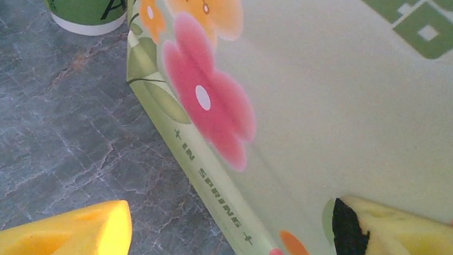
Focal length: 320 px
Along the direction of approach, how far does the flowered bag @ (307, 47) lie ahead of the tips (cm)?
1.2 centimeters.
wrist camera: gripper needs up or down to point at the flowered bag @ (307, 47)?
Up.
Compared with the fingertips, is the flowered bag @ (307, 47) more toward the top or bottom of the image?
Top.
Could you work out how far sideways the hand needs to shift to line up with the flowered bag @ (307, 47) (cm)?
Right: 2.0 centimeters.
